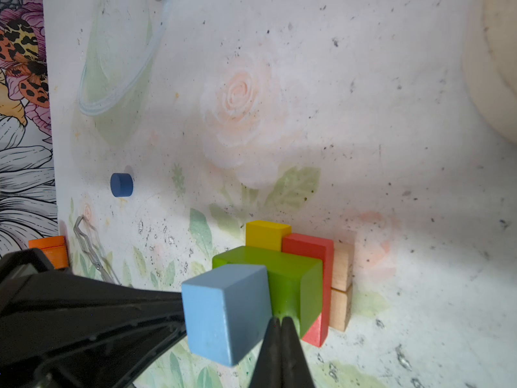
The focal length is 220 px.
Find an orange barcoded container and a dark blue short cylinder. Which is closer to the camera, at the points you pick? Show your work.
Orange barcoded container: pixel (52, 245), depth ≈ 43.7 cm
Dark blue short cylinder: pixel (121, 182), depth ≈ 28.6 cm
Comparison: 28.6 < 43.7
Answer: dark blue short cylinder
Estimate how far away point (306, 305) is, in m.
0.108
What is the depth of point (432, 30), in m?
0.115
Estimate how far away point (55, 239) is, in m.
0.444
